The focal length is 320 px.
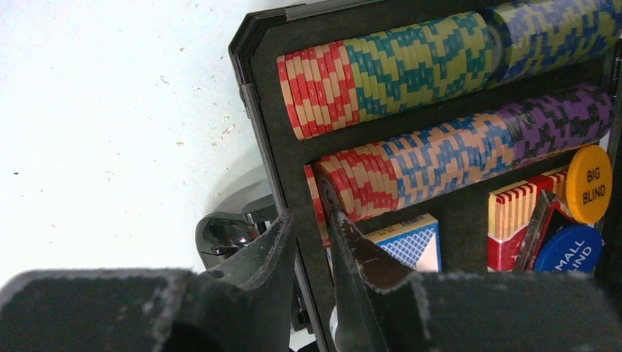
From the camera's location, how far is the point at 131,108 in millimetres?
177

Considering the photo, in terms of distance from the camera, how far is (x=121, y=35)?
0.16 m

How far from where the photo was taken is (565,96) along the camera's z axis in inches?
6.80

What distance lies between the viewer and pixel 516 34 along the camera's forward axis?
0.469 ft

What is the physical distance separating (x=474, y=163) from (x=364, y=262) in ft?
0.35

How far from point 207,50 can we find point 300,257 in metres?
0.13

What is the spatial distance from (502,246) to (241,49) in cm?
19.1

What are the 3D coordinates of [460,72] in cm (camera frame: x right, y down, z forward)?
(6.7, -4.8, 14.3)

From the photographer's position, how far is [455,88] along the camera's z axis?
0.15 m

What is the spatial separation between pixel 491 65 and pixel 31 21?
0.23 meters

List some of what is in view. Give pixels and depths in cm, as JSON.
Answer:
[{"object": "chip rows", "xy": [411, 66], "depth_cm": 13.6}, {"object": "case", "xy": [254, 95], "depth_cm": 14.1}]

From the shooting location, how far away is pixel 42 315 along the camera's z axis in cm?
3.1

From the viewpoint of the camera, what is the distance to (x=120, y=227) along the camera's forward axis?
0.20 meters

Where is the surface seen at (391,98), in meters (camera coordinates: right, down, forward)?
(0.035, -0.035, 0.141)

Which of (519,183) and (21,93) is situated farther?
(519,183)

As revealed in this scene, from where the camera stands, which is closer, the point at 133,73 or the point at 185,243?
the point at 133,73

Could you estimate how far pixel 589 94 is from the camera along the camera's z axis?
0.17 meters
